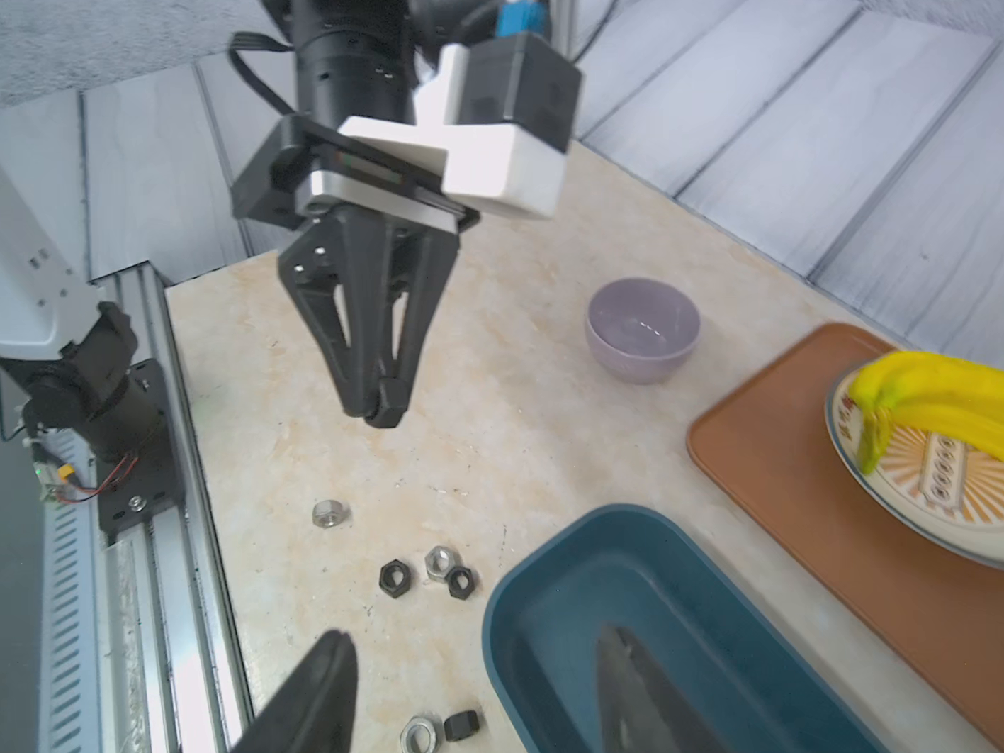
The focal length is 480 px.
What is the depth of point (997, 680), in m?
0.321
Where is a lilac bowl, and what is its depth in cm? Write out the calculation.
Position in the image: (642, 332)
Edges: (607, 371), (671, 285)
Apparent span = sqrt((671 - 607)**2 + (371 - 285)**2) = 107 px
True span ~ 11.1 cm
Distance = focal length * true span / apparent span = 480 * 11.1 / 107 = 49.8 cm
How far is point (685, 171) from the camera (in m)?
0.697
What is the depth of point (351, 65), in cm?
20.9
